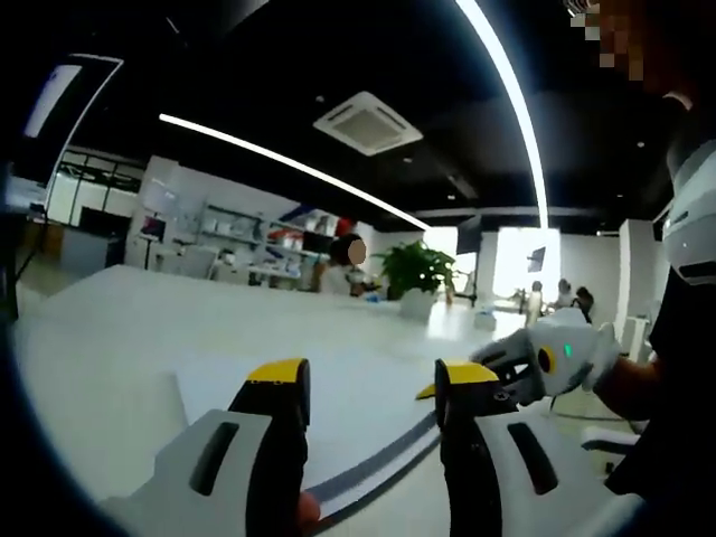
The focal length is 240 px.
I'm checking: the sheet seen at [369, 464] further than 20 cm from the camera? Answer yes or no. No
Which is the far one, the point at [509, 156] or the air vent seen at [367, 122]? The point at [509, 156]
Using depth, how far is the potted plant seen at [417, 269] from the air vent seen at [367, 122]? 204 cm
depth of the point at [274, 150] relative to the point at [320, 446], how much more 331 cm
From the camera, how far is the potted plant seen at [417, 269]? 91 cm
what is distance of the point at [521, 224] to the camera 490 cm
